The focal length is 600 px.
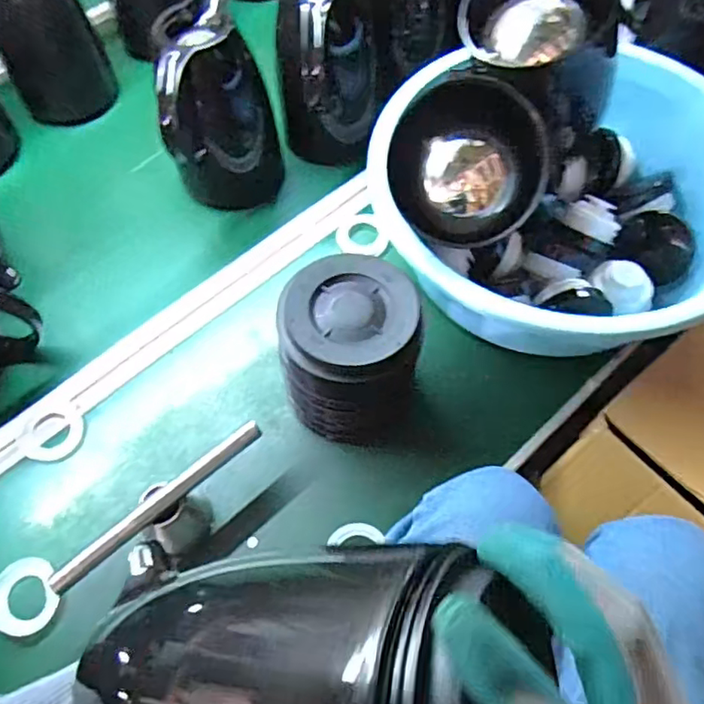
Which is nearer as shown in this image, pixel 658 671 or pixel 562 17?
pixel 658 671

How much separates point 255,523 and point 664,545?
336mm

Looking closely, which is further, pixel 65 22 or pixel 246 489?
pixel 65 22

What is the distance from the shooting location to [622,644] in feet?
0.65

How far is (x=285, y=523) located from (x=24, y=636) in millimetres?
236

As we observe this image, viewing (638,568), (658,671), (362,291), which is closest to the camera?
(658,671)

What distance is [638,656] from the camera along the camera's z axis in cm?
19.6

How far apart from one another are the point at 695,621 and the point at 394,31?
661 millimetres

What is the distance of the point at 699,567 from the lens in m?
0.39

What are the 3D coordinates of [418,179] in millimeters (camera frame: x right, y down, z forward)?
(56, -145, 508)

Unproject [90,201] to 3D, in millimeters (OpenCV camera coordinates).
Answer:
(-340, -196, 784)

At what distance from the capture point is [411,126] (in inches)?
19.22

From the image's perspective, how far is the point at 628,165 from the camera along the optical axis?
686 mm

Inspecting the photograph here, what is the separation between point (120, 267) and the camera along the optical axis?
2.482 ft

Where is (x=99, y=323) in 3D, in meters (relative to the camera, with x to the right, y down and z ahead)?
(-0.297, -0.034, 0.709)

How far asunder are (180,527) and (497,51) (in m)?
0.51

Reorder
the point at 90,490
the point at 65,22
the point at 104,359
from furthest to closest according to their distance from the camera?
the point at 65,22 → the point at 104,359 → the point at 90,490

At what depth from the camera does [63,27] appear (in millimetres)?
757

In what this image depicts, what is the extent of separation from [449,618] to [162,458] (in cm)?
45.8

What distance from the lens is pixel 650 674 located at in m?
0.20

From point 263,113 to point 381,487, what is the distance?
441mm

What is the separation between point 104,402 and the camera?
62.3 centimetres
